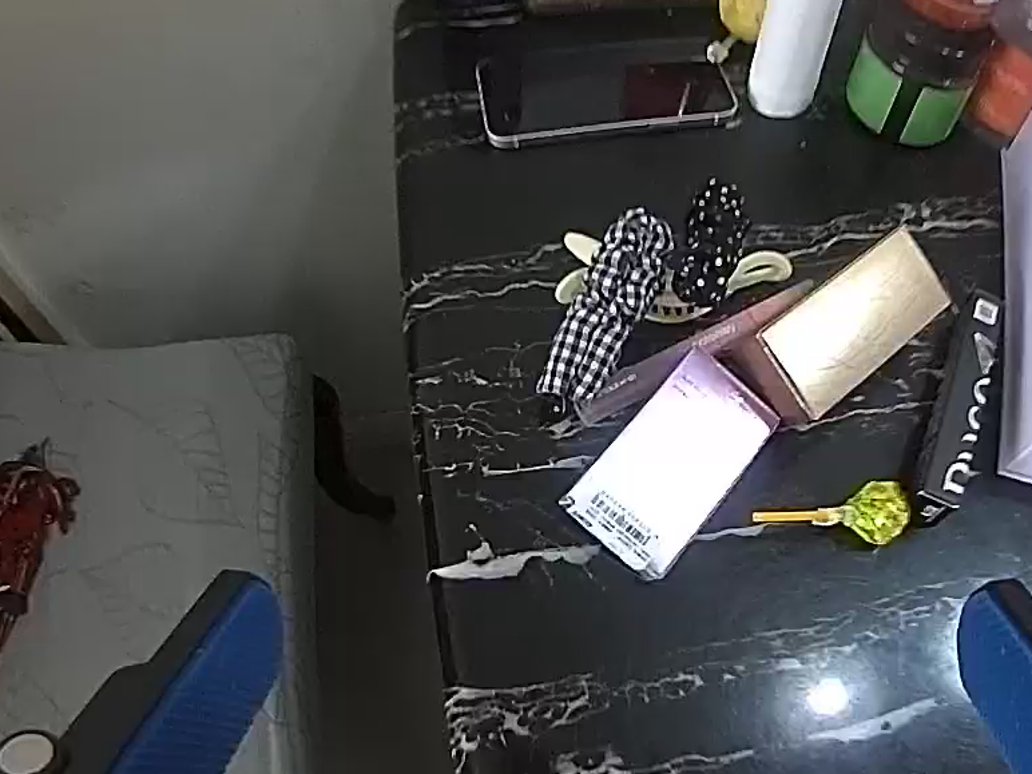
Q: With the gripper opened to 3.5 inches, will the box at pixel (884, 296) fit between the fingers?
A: yes
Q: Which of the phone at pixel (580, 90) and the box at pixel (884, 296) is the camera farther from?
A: phone
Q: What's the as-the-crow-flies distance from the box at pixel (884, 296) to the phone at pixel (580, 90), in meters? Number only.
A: 0.216
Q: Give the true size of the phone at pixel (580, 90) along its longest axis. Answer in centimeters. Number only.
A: 14.6
